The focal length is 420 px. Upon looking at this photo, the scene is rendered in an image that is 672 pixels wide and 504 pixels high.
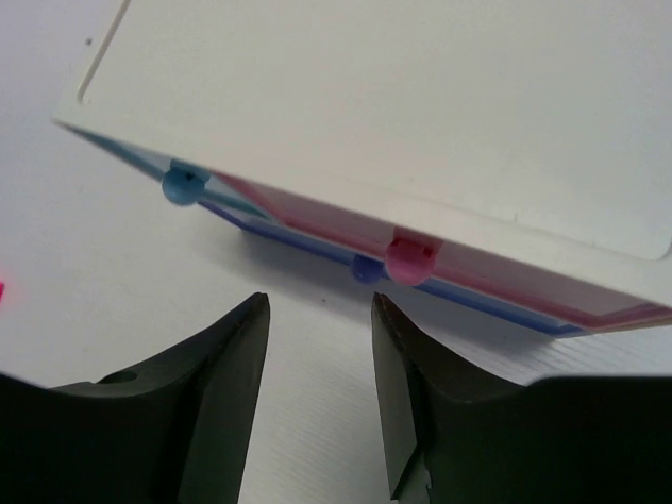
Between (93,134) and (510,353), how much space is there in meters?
0.242

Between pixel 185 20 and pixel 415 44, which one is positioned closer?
pixel 415 44

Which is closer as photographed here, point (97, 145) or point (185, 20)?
point (185, 20)

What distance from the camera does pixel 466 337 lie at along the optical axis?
0.838 ft

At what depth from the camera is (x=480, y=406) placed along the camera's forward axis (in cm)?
4.2

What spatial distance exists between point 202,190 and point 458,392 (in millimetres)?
164

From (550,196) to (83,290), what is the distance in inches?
14.40

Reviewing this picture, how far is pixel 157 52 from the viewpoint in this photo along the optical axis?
0.162m

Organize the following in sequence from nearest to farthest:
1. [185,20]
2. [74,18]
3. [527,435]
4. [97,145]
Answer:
1. [527,435]
2. [185,20]
3. [97,145]
4. [74,18]

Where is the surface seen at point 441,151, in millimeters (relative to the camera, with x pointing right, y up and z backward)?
(30, 28, -118)

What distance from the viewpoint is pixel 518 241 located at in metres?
0.106

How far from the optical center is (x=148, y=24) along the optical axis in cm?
16.8

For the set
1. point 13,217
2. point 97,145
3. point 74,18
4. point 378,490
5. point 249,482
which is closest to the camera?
point 97,145

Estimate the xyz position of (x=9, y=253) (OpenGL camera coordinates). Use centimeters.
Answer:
(-30.5, -0.1, -38.5)

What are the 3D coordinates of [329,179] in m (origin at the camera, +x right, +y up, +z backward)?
(-0.002, 0.022, -0.126)

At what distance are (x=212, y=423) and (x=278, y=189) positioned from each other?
0.244 ft

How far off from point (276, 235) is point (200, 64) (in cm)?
15.1

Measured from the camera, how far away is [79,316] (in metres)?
0.344

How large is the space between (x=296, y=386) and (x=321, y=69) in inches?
8.15

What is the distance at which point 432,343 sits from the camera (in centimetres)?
9.9

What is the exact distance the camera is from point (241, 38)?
0.150 meters

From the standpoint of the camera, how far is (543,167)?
0.108 m
